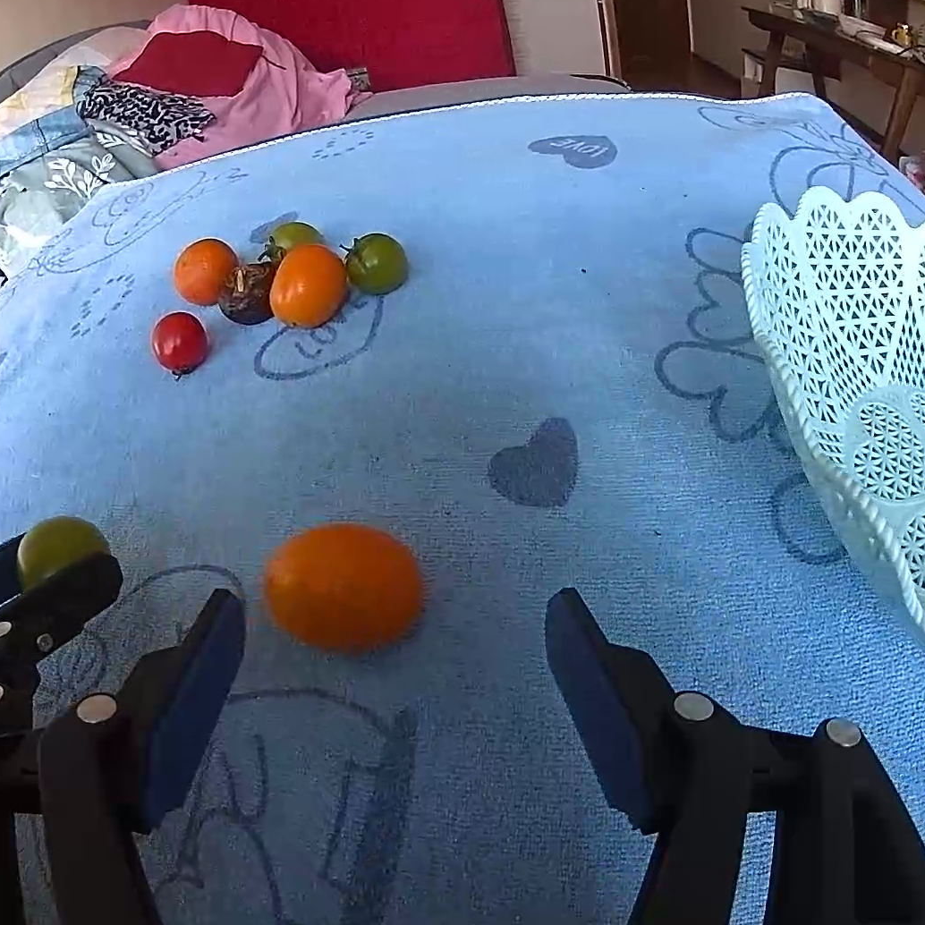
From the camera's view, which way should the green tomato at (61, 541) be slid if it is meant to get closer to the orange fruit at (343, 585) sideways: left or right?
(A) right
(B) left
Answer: A
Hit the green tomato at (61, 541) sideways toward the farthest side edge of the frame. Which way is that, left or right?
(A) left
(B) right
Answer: B
